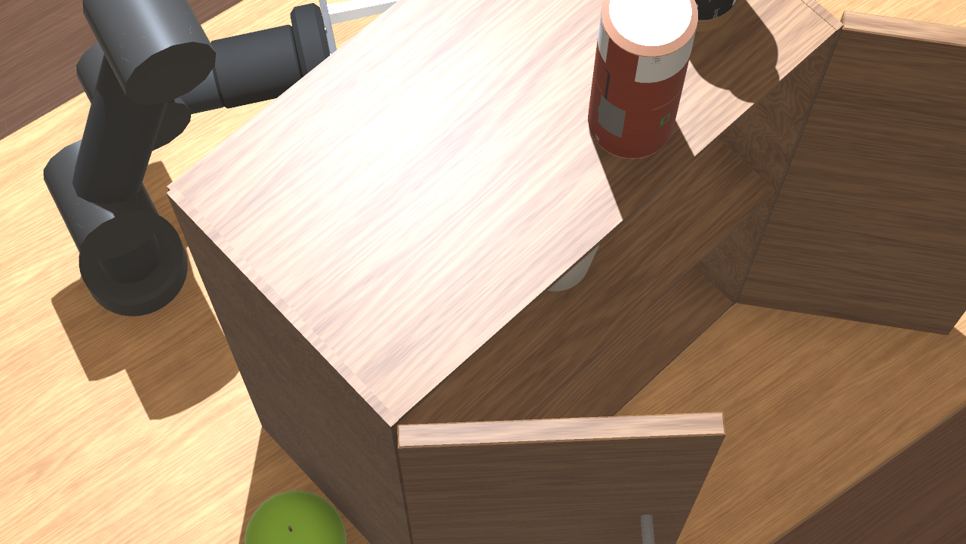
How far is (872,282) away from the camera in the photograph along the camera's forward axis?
1427 millimetres

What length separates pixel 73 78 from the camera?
7.712 feet

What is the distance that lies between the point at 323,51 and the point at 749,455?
502 mm

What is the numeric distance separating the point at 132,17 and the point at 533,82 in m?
0.31

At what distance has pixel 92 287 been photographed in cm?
148.9

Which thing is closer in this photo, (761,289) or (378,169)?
(378,169)

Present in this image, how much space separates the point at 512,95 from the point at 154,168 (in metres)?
0.61

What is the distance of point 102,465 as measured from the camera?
1463 millimetres

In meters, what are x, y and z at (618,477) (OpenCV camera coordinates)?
(0.084, 0.126, 1.047)

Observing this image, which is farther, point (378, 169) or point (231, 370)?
point (231, 370)

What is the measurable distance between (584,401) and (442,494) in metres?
0.43

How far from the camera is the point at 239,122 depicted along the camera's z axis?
158.8 centimetres

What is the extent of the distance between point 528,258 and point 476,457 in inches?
4.82

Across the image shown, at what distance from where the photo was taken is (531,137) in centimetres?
104.2

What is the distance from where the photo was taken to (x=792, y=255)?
4.601ft

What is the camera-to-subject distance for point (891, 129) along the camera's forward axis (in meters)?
1.18

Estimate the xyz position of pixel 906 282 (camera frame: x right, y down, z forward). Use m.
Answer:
(0.353, 0.009, 1.416)

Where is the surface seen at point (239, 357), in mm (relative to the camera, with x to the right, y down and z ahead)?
(-184, 65, 1281)

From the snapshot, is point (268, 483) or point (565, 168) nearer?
point (565, 168)

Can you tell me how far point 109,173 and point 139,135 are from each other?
0.05 m

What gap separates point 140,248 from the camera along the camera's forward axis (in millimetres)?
1443
